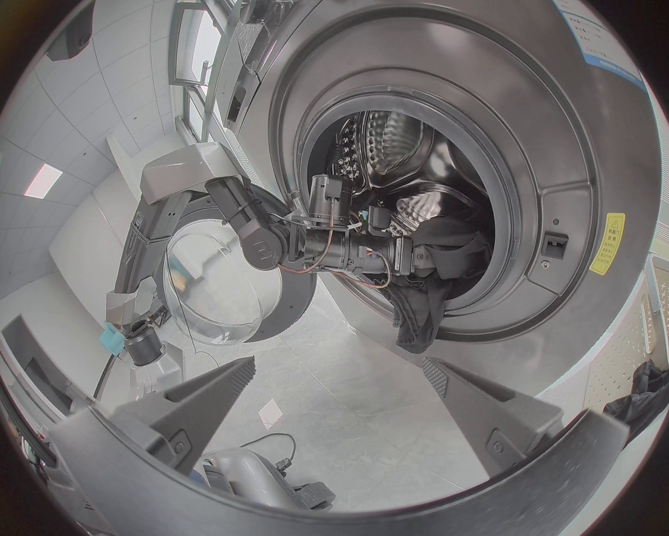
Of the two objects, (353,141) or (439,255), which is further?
(353,141)

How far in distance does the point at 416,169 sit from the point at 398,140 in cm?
8.8

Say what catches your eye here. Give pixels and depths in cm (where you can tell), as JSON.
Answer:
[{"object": "cable", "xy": [294, 445]}, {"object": "white scrap", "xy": [270, 412], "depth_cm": 52.4}]

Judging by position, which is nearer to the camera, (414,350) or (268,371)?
(414,350)

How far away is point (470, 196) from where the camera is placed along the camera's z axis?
343 mm

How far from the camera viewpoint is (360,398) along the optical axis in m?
0.47

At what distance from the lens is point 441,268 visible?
21.3 cm

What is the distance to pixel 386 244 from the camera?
221mm

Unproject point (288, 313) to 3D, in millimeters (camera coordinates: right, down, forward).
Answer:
(-119, 118, 453)

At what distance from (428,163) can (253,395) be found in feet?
3.19

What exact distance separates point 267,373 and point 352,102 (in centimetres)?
86.4

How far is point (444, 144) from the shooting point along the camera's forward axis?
302 mm

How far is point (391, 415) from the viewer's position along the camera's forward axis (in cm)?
39.2

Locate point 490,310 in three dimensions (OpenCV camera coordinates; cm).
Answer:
(19.5, 5.4, 18.1)

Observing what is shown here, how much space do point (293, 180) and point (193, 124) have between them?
3903mm

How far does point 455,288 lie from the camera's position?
0.25 meters

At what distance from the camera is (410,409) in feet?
1.26

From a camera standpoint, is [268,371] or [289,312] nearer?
[289,312]
